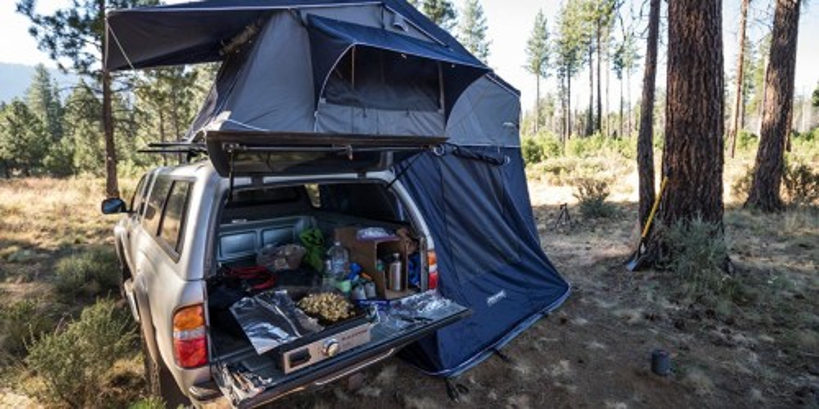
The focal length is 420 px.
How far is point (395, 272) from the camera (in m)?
3.057
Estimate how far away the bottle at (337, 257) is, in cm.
320.1
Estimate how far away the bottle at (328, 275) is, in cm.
311.5
